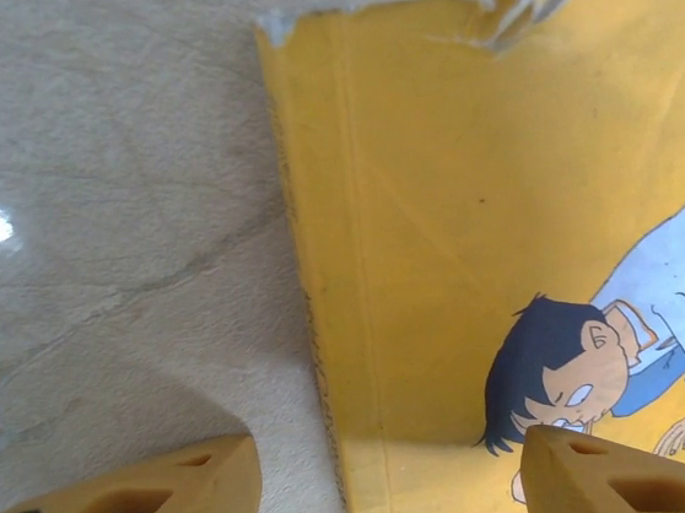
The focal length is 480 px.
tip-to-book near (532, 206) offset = 2.4 cm right, then 4.6 cm up, then 1.2 cm forward
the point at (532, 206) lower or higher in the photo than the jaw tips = higher
